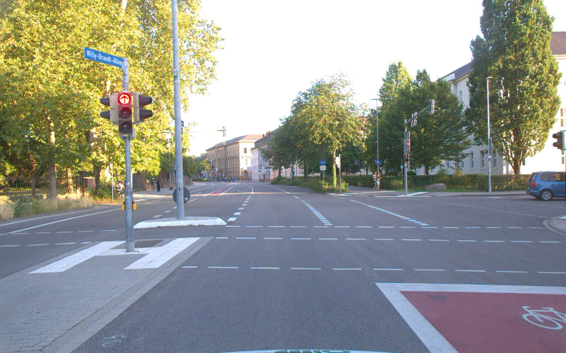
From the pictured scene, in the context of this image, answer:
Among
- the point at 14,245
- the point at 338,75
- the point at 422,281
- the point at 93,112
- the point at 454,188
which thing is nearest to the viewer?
the point at 422,281

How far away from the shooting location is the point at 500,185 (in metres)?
38.3

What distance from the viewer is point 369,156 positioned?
56.9 m

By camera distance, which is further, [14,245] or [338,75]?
[338,75]

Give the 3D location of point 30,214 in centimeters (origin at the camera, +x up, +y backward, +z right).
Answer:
(-180, -2185, -1182)

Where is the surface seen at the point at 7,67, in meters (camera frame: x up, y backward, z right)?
(5.13, -23.99, -14.13)

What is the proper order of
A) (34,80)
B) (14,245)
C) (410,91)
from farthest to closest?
(410,91) > (34,80) > (14,245)

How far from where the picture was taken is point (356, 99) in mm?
43121

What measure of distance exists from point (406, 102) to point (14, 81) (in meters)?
33.5

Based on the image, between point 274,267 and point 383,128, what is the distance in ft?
139

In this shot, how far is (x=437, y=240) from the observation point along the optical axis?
11.9 metres

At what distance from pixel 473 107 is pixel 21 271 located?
42013 mm

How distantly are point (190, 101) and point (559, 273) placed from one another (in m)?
35.3

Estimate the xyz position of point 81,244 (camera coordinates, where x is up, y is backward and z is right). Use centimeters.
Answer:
(-168, -1182, -512)

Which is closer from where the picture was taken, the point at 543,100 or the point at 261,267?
the point at 261,267

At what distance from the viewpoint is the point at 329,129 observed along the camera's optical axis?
4331cm

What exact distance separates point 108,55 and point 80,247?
446 cm

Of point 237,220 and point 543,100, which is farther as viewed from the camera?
point 543,100

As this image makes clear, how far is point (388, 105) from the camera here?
5447cm

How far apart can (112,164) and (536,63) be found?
34500 mm

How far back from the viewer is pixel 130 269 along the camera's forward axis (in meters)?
7.93

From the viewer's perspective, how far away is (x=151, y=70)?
38704 mm

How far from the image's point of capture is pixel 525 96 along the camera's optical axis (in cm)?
3848
